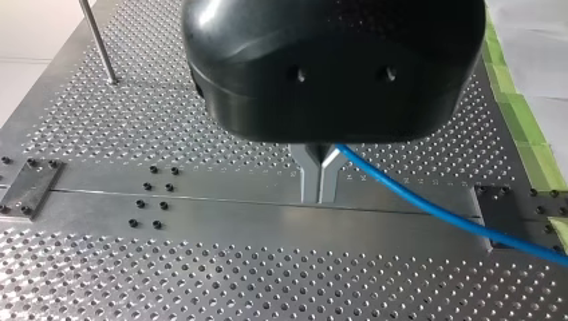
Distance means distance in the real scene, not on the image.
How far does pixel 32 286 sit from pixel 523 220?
0.60 metres

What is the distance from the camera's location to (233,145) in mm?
613

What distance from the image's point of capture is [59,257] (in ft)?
1.59

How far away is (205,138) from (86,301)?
0.28 meters

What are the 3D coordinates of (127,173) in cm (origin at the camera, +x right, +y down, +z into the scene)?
(-22.5, 0.0, 57.2)

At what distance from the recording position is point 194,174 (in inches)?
22.58

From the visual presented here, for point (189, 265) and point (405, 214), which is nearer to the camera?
point (189, 265)

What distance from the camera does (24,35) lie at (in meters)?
1.73

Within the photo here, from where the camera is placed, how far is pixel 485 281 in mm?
478

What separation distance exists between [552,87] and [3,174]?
0.90 metres

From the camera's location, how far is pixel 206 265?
48.2 cm

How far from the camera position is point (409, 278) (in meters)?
0.48

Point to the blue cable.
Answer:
(429, 203)

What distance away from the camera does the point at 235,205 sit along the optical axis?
541 millimetres

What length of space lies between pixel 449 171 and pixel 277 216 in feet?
0.85

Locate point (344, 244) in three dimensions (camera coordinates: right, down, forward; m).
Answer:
(0.070, 0.088, 0.506)

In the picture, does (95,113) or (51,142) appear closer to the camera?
(51,142)

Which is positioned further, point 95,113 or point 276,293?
point 95,113
